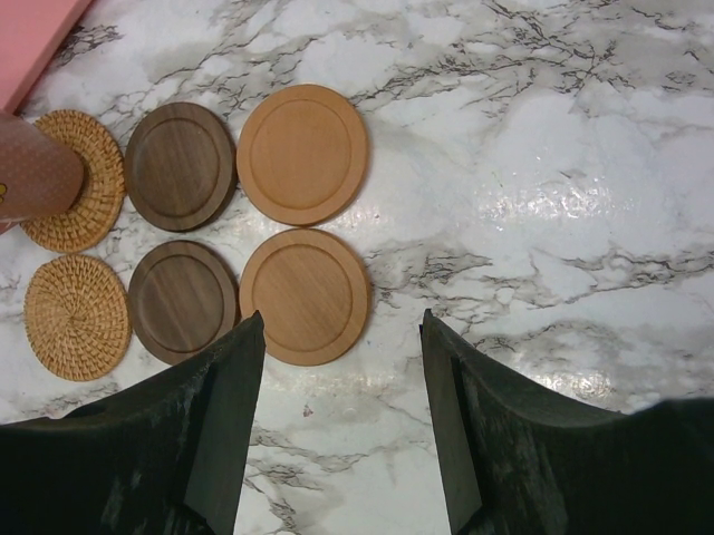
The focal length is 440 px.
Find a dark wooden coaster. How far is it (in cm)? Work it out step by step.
Pixel: (180, 172)
Edge pixels: (175, 103), (184, 230)
Span in the image = sqrt((184 - 175)^2 + (230 - 103)^2) = 127 px
True span: about 8.9 cm
Depth = focal length * true span / span in the image = 440 * 8.9 / 127 = 30.8 cm
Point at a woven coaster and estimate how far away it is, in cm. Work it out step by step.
Pixel: (78, 328)
Edge pixels: (68, 256), (85, 380)
Span in the image = sqrt((85 - 68)^2 + (380 - 256)^2) = 125 px
True span: about 9.6 cm
Depth = focal length * true span / span in the image = 440 * 9.6 / 125 = 33.8 cm
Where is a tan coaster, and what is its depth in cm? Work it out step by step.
Pixel: (306, 281)
Edge pixels: (268, 239), (345, 350)
Span in the image = sqrt((345 - 268)^2 + (350 - 239)^2) = 135 px
True span: about 8.8 cm
Depth = focal length * true span / span in the image = 440 * 8.8 / 135 = 28.7 cm
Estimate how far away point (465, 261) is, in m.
0.27
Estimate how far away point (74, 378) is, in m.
0.33
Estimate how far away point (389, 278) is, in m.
0.28
